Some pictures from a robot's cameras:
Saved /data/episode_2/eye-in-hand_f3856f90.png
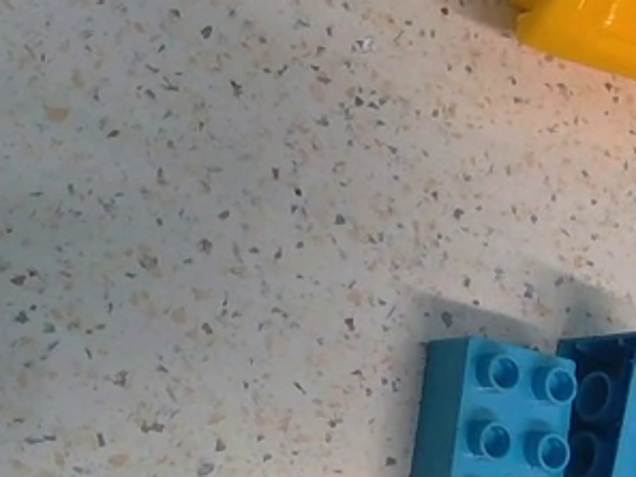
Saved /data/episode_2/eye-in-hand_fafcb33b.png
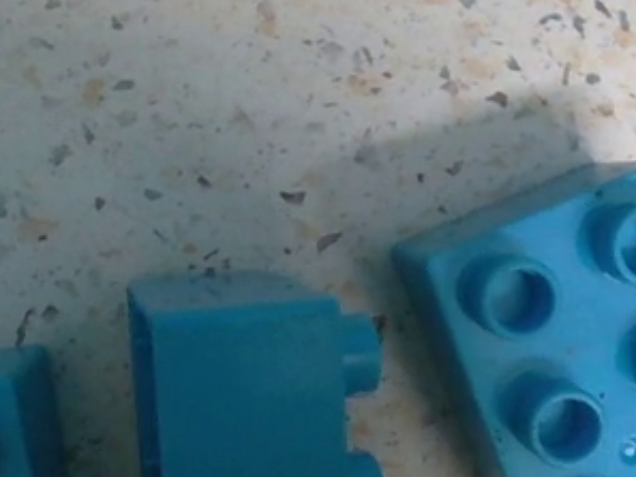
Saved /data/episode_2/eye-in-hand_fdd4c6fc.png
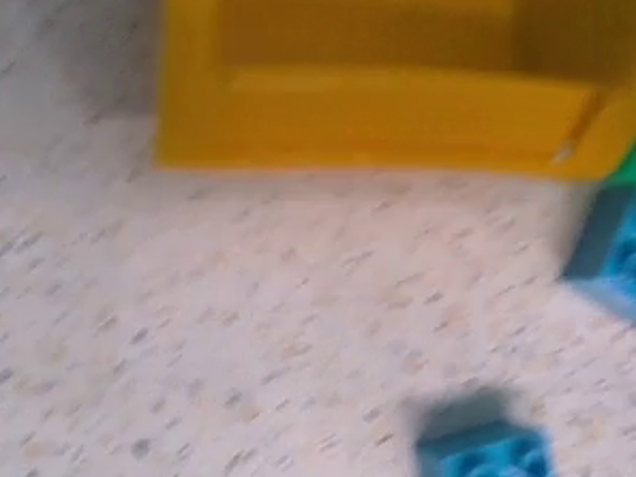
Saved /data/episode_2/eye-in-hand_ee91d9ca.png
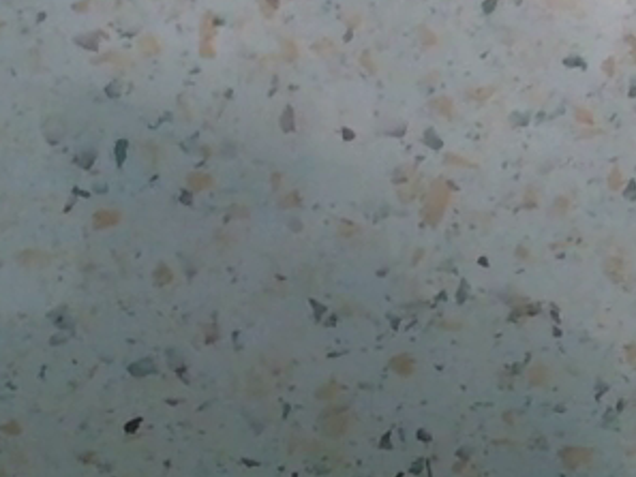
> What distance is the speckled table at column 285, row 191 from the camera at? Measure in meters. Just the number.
0.096
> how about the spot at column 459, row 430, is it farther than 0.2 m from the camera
No
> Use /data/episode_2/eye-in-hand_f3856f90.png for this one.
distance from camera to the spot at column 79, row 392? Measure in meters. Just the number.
0.180
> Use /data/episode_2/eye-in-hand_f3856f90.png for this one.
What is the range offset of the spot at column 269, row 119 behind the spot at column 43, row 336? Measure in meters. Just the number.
0.030
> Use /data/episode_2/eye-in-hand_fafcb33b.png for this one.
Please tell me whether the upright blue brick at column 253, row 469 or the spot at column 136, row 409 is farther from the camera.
spot at column 136, row 409
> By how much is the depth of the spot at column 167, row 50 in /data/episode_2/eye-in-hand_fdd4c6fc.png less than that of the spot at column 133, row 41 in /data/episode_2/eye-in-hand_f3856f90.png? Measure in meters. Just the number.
0.033
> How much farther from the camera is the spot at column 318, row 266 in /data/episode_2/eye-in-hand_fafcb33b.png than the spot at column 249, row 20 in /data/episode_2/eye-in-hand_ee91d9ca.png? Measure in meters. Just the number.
0.021
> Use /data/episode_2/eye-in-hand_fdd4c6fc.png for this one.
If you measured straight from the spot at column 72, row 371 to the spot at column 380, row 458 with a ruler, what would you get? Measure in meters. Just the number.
0.087
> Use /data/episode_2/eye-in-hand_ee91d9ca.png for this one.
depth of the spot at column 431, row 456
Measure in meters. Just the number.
0.103
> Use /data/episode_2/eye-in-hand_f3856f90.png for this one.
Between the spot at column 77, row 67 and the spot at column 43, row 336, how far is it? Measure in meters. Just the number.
0.063
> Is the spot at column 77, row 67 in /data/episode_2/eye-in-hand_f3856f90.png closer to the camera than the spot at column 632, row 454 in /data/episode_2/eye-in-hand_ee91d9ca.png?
No
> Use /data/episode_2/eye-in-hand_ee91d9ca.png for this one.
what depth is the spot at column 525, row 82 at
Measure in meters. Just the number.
0.099
